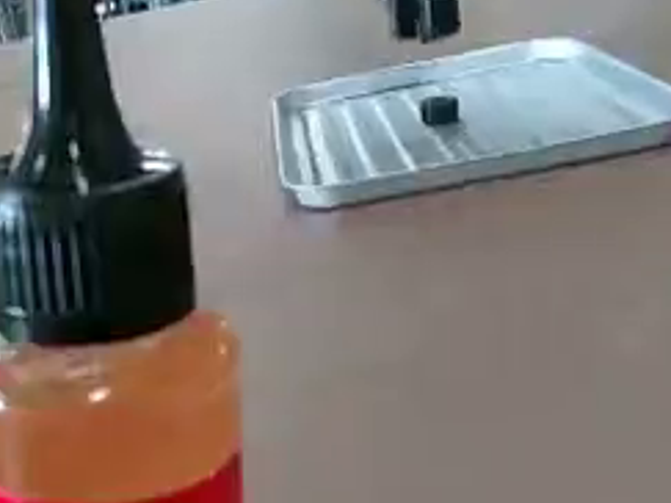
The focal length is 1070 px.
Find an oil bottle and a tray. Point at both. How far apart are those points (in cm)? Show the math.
Oil bottle: pixel (98, 399), depth ~ 10.7 cm
Tray: pixel (550, 100), depth ~ 59.5 cm
Offset across the image ~ 24.1 cm
Depth offset = 59.5 - 10.7 = 48.8 cm
Total distance = sqrt(offset across the image**2 + depth offset**2) = sqrt(24.1**2 + 48.8**2) = 54.4 cm
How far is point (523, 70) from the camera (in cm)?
68.3
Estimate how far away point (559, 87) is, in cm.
61.8
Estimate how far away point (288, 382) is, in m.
0.34
